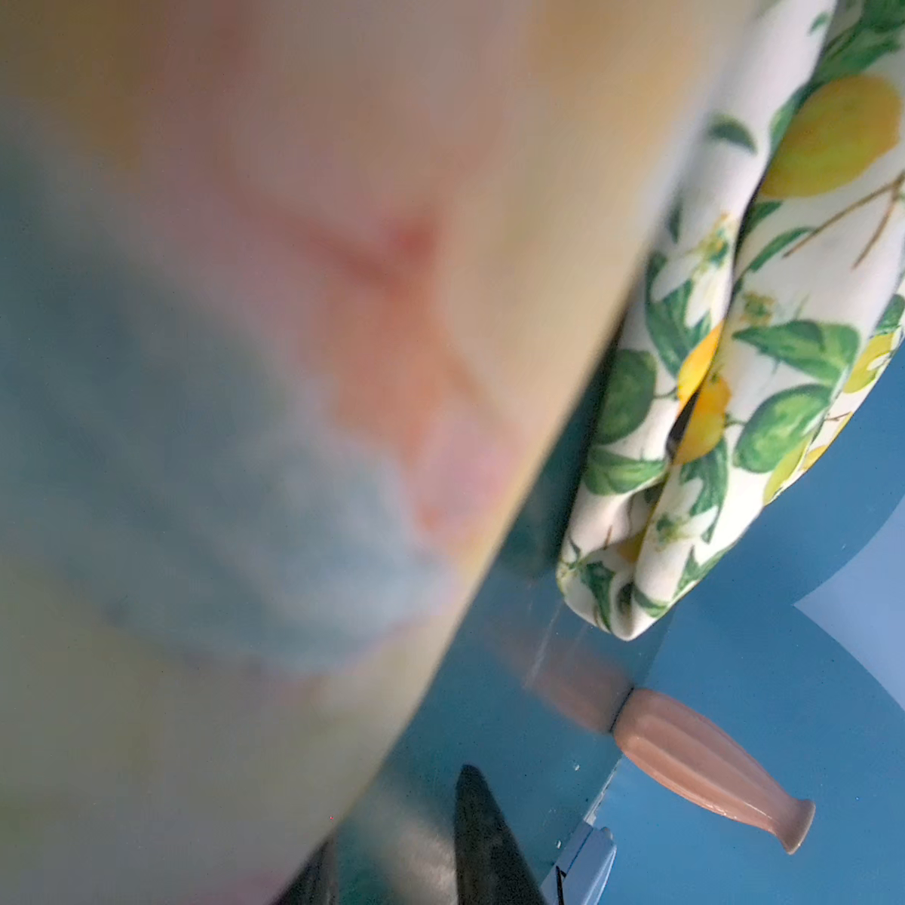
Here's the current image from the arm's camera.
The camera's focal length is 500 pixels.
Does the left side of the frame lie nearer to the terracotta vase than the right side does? no
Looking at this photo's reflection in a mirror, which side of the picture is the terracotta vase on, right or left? left
